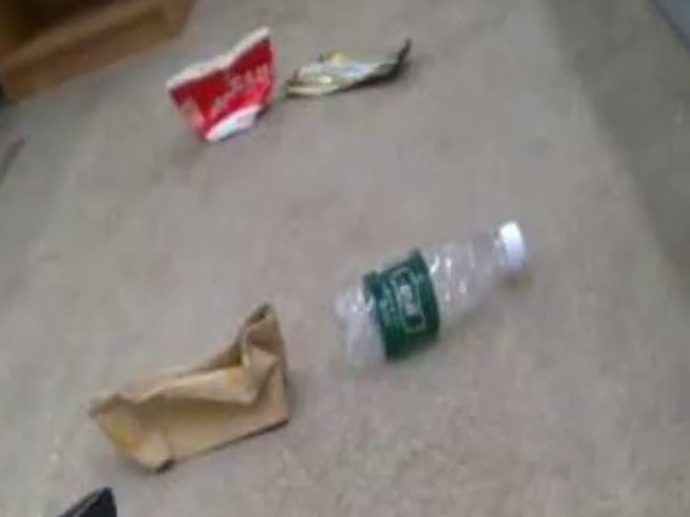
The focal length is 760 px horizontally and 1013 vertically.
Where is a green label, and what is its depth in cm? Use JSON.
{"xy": [403, 296], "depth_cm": 64.3}
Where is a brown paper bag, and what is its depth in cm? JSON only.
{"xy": [161, 420], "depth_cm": 66.3}
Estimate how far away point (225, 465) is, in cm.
64.7
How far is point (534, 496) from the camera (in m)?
0.528
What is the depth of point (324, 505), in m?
0.584
